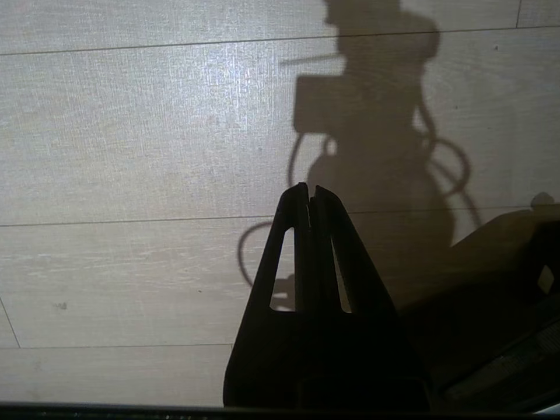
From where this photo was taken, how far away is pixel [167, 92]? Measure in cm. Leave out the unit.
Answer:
40.7
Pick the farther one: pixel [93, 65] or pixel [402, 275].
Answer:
pixel [402, 275]
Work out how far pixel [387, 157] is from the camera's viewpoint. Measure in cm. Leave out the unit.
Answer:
43.4
